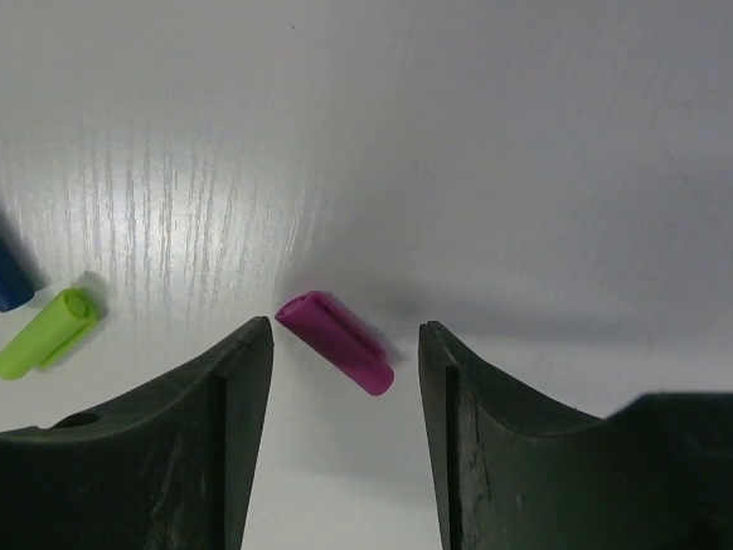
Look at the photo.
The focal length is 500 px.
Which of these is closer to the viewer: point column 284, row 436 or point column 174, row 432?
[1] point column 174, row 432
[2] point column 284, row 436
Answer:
[1] point column 174, row 432
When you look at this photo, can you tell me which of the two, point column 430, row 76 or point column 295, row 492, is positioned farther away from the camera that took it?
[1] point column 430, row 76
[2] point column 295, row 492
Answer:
[2] point column 295, row 492
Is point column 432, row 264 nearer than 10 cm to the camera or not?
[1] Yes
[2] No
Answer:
[2] No
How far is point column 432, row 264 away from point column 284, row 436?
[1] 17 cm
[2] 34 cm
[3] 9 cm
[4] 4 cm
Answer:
[3] 9 cm
